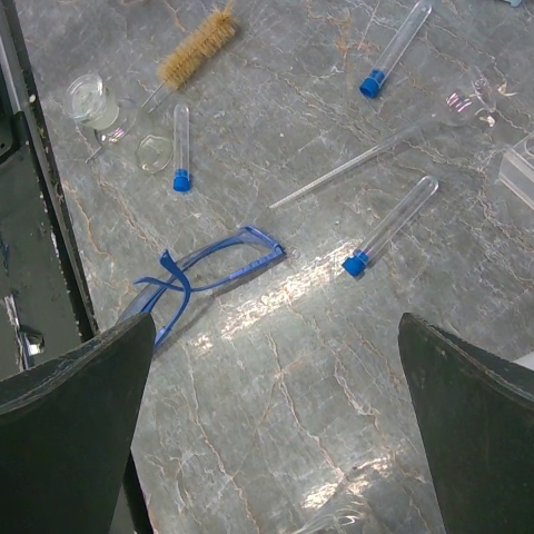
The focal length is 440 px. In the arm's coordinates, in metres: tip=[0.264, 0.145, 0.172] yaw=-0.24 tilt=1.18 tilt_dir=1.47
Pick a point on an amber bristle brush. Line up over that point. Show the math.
Amber bristle brush: at (197, 47)
Going straight down, the gripper lands at: (354, 361)
Gap right in the image ~ -0.122 m
Gap up in the image ~ 0.281 m
Image right, in the arm's axes = (cos(yaw), sin(yaw)) = (cos(-0.24), sin(-0.24)) = (0.971, -0.238)
Image up, in the arm's axes = (-sin(yaw), cos(yaw)) = (0.238, 0.971)
Move = gap right * image right + gap up * image up = -0.122 * (0.971, -0.238) + 0.281 * (0.238, 0.971) = (-0.052, 0.302) m
New position = tip + move = (0.264, 0.145) + (-0.052, 0.302) = (0.212, 0.447) m
Distance to move = sqrt((-0.052)**2 + 0.302**2) = 0.306 m
Already lined up (within 0.02 m)? 0.306 >= 0.02, so no
